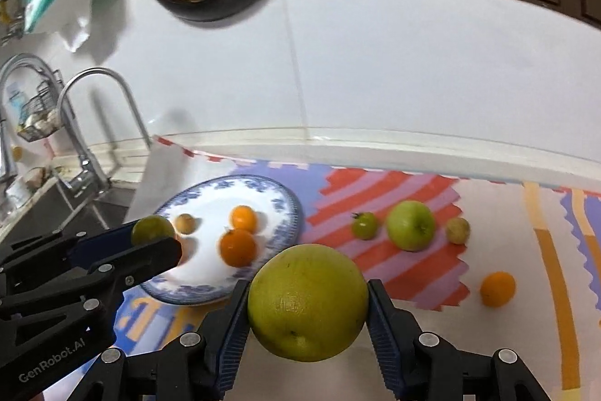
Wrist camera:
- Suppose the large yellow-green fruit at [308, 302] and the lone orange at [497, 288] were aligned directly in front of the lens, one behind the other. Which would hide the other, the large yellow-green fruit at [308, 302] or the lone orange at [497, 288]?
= the large yellow-green fruit
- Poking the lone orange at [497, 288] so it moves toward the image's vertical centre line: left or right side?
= right
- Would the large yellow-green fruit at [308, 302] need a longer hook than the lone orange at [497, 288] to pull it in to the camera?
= no
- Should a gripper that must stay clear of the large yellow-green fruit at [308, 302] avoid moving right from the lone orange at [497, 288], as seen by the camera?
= no
